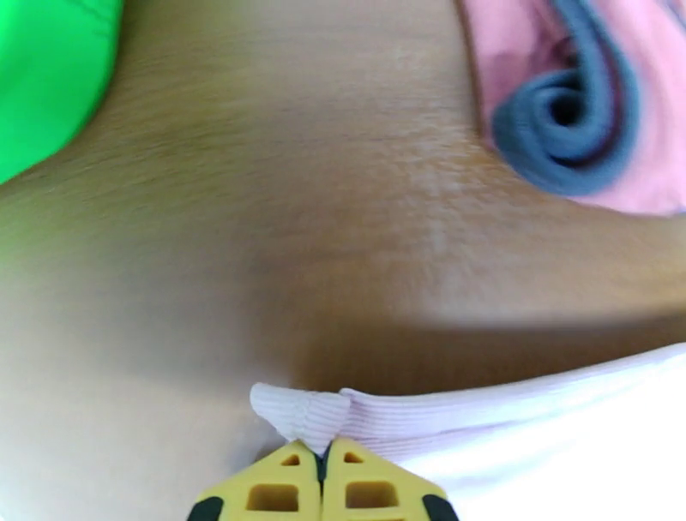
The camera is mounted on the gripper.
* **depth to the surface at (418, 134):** 10.5 cm
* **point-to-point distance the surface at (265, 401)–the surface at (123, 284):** 6.7 cm
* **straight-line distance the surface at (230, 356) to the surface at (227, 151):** 6.8 cm
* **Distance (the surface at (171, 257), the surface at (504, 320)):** 11.3 cm
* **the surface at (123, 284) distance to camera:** 11.7 cm
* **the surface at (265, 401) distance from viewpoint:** 10.8 cm
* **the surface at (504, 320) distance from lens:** 10.8 cm
